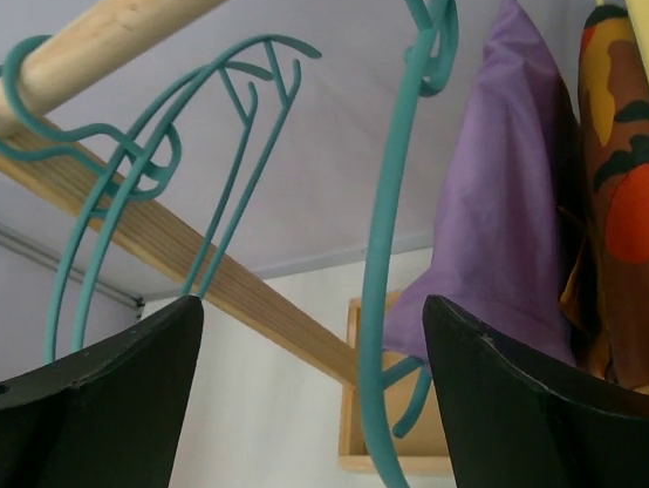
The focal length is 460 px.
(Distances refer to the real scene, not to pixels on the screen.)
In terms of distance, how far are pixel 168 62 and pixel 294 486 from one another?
0.581m

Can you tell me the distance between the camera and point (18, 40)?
50.2cm

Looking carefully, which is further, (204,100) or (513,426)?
(204,100)

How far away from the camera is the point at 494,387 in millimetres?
91

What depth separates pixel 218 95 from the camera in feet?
1.793

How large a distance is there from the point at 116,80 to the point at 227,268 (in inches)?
11.25

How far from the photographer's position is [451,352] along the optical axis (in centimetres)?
12.1

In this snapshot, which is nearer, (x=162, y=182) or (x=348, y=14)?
(x=162, y=182)

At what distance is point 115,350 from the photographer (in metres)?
0.096

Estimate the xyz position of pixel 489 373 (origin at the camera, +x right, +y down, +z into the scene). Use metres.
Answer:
(0.034, 0.027, 0.094)

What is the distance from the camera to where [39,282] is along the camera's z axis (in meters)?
0.952

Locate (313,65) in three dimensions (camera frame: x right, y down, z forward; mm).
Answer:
(-12, -194, 495)

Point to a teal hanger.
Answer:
(378, 248)

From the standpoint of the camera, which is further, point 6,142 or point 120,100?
point 120,100

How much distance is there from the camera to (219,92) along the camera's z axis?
0.541 m

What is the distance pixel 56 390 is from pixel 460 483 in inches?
3.70

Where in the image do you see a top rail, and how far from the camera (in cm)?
[125,19], 20.4 cm

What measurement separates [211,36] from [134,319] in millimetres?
842

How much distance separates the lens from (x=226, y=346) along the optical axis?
2.835 ft
